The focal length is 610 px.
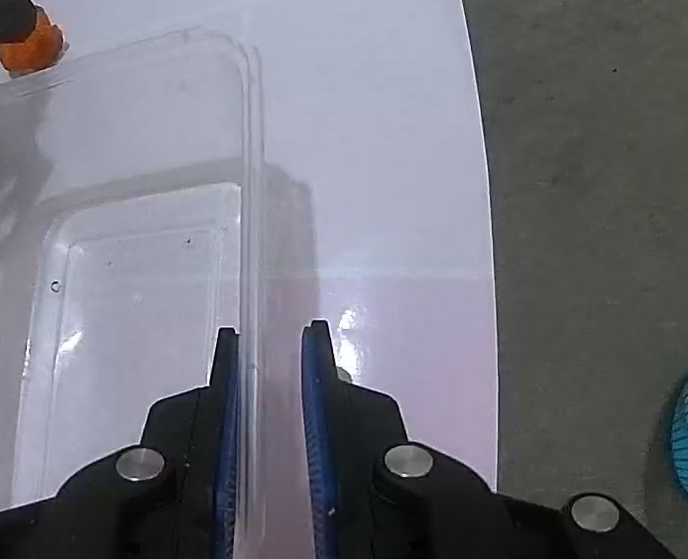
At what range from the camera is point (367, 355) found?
0.496 ft

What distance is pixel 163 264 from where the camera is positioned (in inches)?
6.65

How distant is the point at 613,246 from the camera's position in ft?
2.027

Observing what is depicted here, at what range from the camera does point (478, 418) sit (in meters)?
0.141

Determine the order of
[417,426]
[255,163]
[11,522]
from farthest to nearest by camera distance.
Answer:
[255,163] > [417,426] > [11,522]

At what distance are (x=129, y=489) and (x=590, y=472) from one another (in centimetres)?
57.8

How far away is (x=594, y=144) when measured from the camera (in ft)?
2.164

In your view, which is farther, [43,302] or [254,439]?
[43,302]

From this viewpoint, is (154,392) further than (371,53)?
No

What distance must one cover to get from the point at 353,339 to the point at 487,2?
74.6cm

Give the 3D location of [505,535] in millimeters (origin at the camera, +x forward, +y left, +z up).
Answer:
(69, -20, -32)

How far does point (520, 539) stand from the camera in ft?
0.247

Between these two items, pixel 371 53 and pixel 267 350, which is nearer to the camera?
pixel 267 350

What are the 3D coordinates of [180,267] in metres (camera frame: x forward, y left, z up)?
(0.167, 0.046, 0.003)

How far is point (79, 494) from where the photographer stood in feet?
0.235

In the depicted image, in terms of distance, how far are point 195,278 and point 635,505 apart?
0.545 meters

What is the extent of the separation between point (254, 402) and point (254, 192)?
5.7 cm

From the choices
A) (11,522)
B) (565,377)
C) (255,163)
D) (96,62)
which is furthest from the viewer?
(565,377)

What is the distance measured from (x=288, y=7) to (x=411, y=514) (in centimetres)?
17.4

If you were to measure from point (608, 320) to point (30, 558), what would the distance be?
2.026 ft

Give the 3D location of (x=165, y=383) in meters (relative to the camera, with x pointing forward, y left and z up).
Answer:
(0.156, 0.047, -0.028)

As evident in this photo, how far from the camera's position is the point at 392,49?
180 millimetres

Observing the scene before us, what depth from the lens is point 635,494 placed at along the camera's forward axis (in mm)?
534
